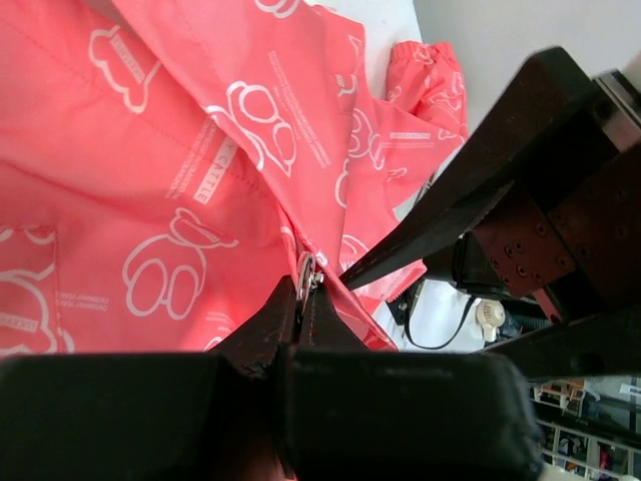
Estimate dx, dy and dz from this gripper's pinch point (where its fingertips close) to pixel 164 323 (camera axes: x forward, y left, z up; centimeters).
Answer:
(3.4, 6.7, -2.0)

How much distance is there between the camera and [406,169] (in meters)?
0.40

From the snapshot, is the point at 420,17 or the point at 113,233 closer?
the point at 113,233

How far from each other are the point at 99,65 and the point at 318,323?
0.15 metres

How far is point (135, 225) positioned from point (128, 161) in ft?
0.10

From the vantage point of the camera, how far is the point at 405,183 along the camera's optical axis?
42.2 centimetres

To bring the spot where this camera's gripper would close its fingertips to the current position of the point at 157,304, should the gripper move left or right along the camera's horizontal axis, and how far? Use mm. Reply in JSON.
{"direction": "left", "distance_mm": 69}

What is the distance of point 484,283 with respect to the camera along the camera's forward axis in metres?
0.47

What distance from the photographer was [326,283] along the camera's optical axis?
14.0 cm

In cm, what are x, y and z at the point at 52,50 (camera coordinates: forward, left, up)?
(16.7, 11.5, 8.3)

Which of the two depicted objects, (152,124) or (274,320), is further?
(152,124)

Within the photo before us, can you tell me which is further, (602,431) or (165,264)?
(602,431)

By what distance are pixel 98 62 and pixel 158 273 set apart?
9.5 cm

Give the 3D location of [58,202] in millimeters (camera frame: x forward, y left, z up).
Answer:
(167, 113, 18)

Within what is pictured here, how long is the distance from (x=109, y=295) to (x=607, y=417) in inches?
216.93

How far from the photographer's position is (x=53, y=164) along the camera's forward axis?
0.542ft

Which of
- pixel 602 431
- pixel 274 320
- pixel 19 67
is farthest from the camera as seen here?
pixel 602 431

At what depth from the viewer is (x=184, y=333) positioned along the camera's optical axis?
0.618 ft

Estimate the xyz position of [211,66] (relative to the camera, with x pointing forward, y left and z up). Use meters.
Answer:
(0.142, 0.040, 0.064)

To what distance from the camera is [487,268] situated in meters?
0.47

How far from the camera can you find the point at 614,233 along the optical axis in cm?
12.5

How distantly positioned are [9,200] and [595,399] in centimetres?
528.0

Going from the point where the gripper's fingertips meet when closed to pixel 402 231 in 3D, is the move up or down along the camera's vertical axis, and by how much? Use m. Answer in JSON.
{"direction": "up", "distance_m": 0.022}

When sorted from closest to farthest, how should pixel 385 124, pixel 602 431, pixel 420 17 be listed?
pixel 385 124 < pixel 420 17 < pixel 602 431

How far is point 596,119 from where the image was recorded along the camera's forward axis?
0.12 metres

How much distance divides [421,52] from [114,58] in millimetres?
391

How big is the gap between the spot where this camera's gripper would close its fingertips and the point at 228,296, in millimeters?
58
